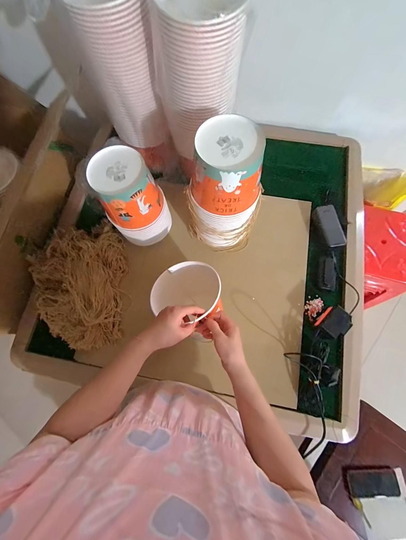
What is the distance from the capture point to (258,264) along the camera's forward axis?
2.269 ft

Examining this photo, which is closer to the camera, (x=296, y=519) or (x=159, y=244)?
(x=296, y=519)

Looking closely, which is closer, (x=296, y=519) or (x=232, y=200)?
(x=296, y=519)

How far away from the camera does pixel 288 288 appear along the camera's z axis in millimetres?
658

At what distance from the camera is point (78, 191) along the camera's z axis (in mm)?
787

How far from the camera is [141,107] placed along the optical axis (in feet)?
1.854

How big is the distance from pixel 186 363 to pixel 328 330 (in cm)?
37.5

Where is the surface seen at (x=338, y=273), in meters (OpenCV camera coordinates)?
(0.388, 0.011, 0.662)

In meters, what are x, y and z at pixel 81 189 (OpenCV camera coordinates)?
(-0.413, -0.275, 0.787)

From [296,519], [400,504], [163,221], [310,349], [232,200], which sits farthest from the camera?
[400,504]

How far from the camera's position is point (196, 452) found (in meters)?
0.308

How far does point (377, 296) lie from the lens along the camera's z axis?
97.1 cm

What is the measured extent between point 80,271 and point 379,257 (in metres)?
1.036

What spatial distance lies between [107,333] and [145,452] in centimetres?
39.2

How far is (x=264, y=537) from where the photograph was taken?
0.224 metres

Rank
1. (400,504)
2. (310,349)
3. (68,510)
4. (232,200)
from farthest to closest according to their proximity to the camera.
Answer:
(400,504) > (310,349) > (232,200) > (68,510)

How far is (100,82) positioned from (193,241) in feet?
1.444

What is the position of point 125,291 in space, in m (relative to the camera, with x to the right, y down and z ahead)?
(-0.228, 0.064, 0.677)

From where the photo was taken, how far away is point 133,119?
59.3 cm

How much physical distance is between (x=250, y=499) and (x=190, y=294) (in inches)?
14.55

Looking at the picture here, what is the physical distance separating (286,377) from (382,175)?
40.94 inches

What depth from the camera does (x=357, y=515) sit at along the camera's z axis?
753 millimetres
